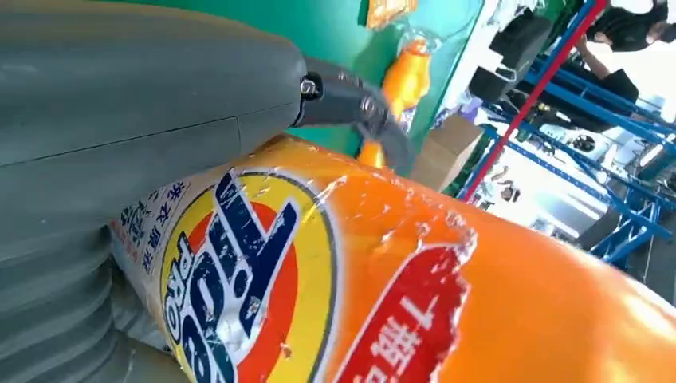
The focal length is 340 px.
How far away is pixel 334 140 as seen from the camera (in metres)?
0.571

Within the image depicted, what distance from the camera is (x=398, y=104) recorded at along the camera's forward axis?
0.554 metres
